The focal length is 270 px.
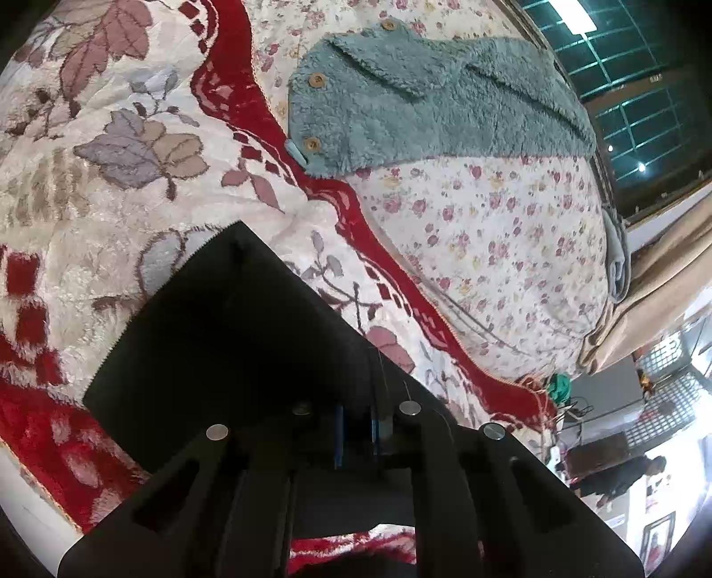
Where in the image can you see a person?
[623, 480]

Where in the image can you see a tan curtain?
(659, 284)

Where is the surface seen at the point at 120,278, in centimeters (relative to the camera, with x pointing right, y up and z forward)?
(-14.0, 0.8, 12.2)

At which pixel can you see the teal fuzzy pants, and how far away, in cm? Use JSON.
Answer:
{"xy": [427, 98], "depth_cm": 37.4}

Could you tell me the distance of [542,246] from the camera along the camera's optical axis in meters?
0.54

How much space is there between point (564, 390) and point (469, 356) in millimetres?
512

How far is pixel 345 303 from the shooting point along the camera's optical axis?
275 mm

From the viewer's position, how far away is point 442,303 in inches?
21.29

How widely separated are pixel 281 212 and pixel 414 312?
0.861 ft

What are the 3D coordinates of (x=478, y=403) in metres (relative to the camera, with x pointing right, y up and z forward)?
(0.262, -0.235, 0.497)

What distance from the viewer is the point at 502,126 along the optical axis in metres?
0.40

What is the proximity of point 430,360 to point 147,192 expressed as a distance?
0.40 metres

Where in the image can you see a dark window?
(632, 89)

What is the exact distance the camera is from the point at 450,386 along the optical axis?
389 millimetres

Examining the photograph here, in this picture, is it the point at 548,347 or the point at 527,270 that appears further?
the point at 548,347

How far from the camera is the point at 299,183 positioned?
33.1 cm

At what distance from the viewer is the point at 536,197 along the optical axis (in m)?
0.47

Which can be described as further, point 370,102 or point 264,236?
point 370,102

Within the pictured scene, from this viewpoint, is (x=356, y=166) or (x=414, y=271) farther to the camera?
(x=414, y=271)

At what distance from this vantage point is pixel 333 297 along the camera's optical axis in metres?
0.26

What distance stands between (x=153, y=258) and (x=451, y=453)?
0.19 meters

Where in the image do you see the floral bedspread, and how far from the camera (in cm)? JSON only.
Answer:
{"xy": [490, 231], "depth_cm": 50.6}
